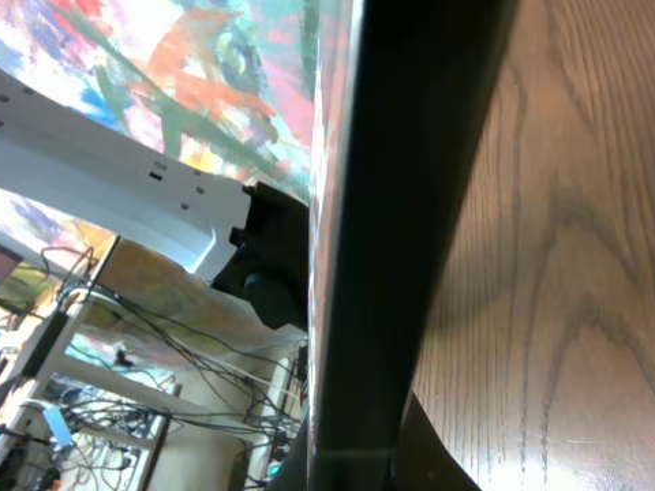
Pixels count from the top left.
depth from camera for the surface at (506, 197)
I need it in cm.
~38.6 cm.
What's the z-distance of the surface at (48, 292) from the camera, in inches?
~67.6 in.
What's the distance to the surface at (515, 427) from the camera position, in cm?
~27.9 cm.
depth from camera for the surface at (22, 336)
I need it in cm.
~181.3 cm.
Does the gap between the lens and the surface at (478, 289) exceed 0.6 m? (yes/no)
No.
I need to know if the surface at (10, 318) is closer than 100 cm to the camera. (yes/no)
No.
